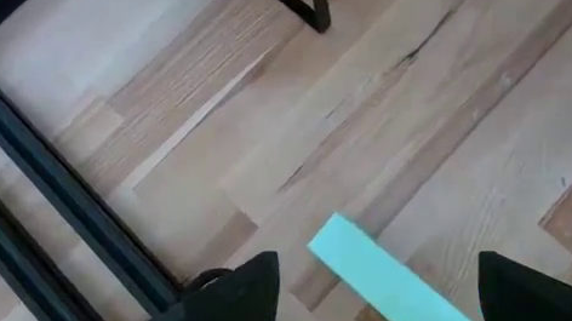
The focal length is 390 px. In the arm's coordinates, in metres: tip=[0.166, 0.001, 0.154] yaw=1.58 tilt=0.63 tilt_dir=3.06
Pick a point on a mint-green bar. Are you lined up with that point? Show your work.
Mint-green bar: at (401, 297)
Spot straight below the gripper: (346, 298)
Gap right in the picture ~ 0.026 m
Gap up in the picture ~ -0.002 m
Picture right, in the arm's axes = (cos(yaw), sin(yaw)) = (cos(1.58), sin(1.58)) = (-0.009, 1.000)
Picture up, in the arm's axes = (-sin(yaw), cos(yaw)) = (-1.000, -0.009)
Move = gap right * picture right + gap up * picture up = 0.026 * (-0.009, 1.000) + (-0.002) * (-1.000, -0.009) = (0.002, 0.026) m
New position = tip + move = (0.166, 0.001) + (0.002, 0.026) = (0.168, 0.027) m
Distance to move = sqrt(0.002**2 + 0.026**2) = 0.026 m
Lined up (within 0.02 m)? 0.026 >= 0.02, so no
